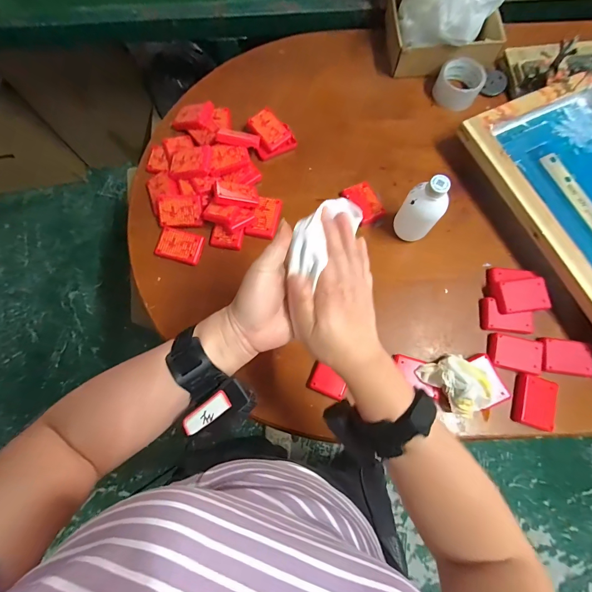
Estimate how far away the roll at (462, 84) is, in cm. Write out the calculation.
Edge pixels: (471, 58), (446, 109)
Physical size ≈ 11.7 cm
Size in pixels = √((471 − 446)² + (109 − 58)²) = 57 px
Focal length ≈ 330 px
Distance = focal length × physical size / size in pixels = 330 × 11.7 / 57 = 67.7 cm
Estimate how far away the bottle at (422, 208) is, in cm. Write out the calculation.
Edge pixels: (449, 177), (397, 236)
Physical size ≈ 13.1 cm
Size in pixels = √((449 − 397)² + (236 − 177)²) = 79 px
Distance = focal length × physical size / size in pixels = 330 × 13.1 / 79 = 54.7 cm
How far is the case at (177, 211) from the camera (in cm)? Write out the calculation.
Edge pixels: (157, 210), (202, 210)
Physical size ≈ 8.3 cm
Size in pixels = 202 − 157 = 45 px
Distance = focal length × physical size / size in pixels = 330 × 8.3 / 45 = 60.9 cm
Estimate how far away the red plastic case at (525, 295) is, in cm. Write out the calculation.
Edge pixels: (492, 297), (546, 288)
Physical size ≈ 9.4 cm
Size in pixels = √((546 − 492)² + (297 − 288)²) = 55 px
Distance = focal length × physical size / size in pixels = 330 × 9.4 / 55 = 56.4 cm
